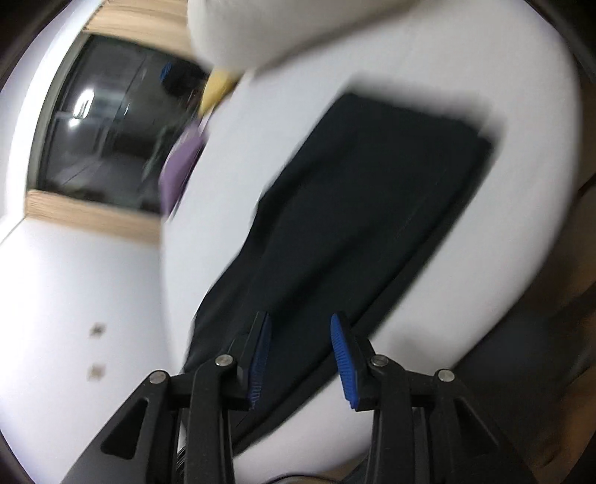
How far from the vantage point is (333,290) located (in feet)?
0.597

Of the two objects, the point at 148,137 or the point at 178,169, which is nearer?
the point at 178,169

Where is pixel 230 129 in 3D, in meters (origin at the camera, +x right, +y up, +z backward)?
(-0.194, 0.380, -0.588)

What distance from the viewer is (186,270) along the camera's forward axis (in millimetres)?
599

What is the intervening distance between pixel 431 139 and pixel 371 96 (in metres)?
0.102

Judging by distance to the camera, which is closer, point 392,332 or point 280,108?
point 392,332

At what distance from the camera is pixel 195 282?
0.516 metres

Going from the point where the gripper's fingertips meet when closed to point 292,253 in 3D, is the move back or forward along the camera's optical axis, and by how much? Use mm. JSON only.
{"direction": "forward", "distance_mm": 89}

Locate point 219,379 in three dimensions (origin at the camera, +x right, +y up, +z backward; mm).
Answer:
(-26, -41, -67)

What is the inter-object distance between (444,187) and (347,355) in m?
0.132

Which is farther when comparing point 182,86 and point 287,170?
point 182,86

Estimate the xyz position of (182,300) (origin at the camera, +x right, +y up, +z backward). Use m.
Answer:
(-0.324, -0.122, -0.591)

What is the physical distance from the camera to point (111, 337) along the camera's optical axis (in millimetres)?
1123

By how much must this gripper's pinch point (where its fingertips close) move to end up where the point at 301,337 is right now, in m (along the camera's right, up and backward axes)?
(0.004, -0.032, -0.059)

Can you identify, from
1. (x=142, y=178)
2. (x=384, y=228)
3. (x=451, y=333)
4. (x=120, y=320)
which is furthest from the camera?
(x=142, y=178)

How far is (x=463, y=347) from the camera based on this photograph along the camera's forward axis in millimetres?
107

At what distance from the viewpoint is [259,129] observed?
1.358 feet

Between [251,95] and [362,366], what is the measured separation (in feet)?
2.274

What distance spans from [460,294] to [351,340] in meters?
0.086

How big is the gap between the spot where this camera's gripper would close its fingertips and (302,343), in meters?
0.068

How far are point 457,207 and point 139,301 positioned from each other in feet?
6.940

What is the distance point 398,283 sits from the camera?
0.487ft

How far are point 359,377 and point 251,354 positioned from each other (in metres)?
0.041

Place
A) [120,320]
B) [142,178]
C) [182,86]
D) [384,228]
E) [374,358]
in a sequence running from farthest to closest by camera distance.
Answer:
[142,178], [182,86], [120,320], [384,228], [374,358]

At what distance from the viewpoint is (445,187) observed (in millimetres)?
133

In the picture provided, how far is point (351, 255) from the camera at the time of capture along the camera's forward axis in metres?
0.177

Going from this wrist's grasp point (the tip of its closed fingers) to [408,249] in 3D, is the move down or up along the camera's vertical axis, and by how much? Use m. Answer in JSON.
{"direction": "up", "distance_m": 0.042}
